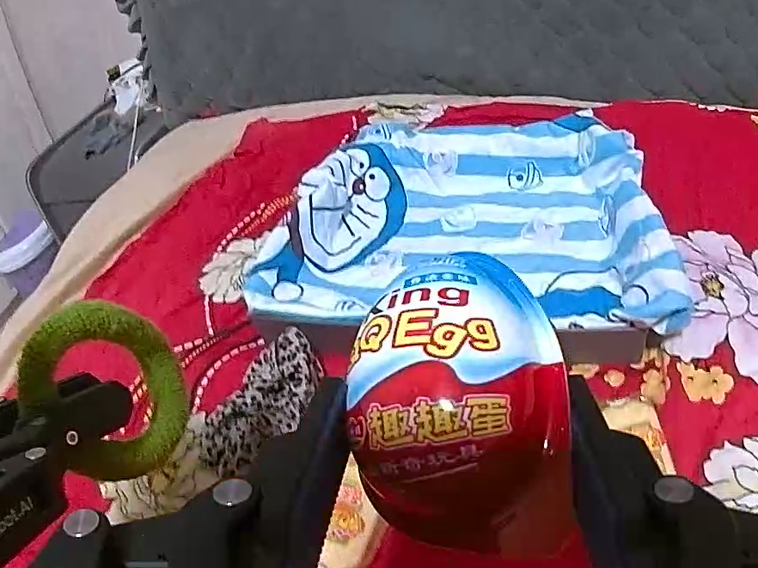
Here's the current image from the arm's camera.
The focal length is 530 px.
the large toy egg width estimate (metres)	0.044
